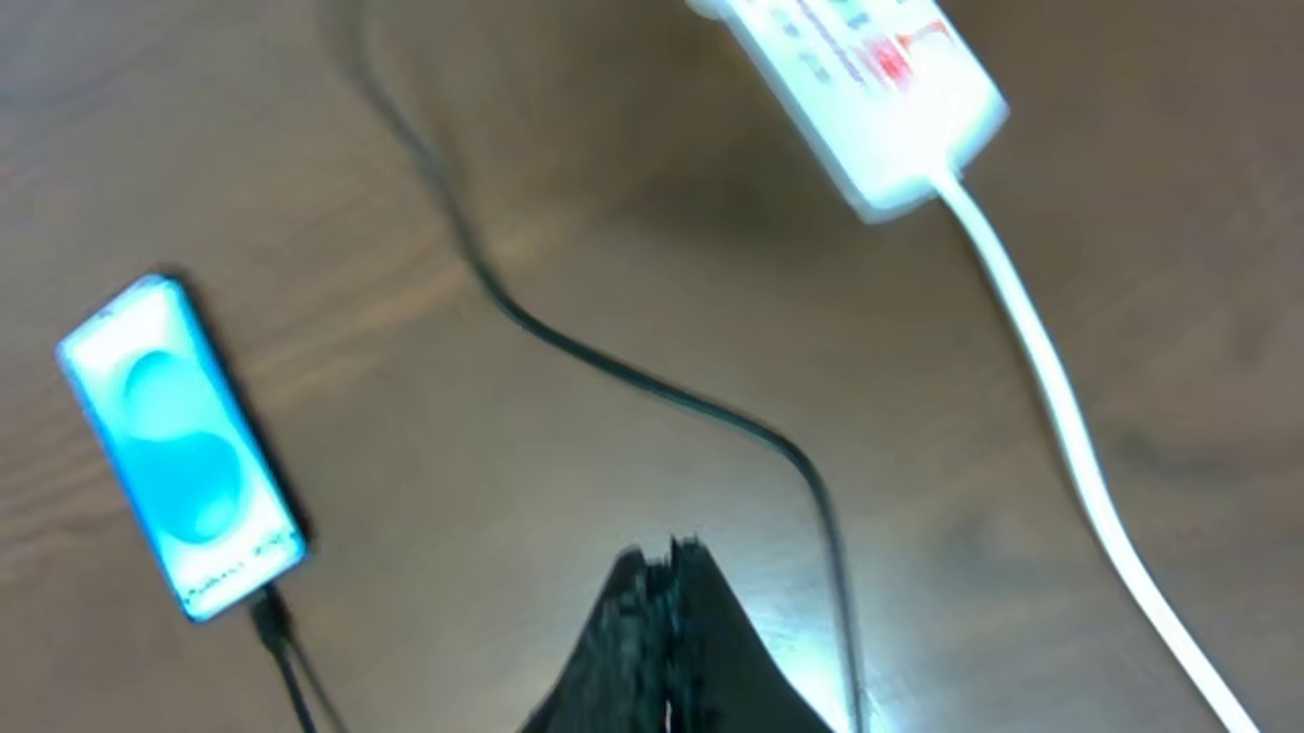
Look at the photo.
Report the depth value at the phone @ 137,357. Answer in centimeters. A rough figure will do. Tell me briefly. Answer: From the viewpoint of this photo, the phone @ 137,357 is 33 centimeters away.
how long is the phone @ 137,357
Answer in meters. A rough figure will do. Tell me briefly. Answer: Along its longest axis, the phone @ 137,357 measures 0.17 meters.
